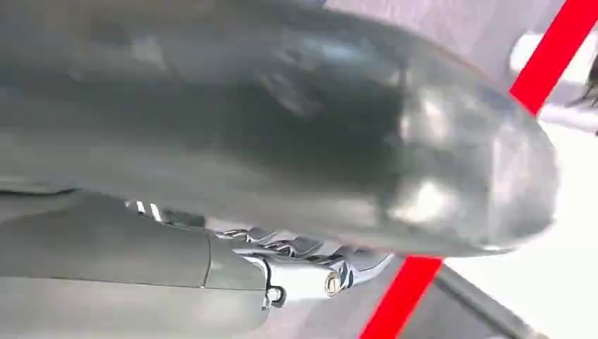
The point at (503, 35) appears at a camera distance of 1.73 m.
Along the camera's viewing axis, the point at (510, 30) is 1.75 m out.
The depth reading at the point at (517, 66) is 1.91 m.
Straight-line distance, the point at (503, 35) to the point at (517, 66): 0.29 m.
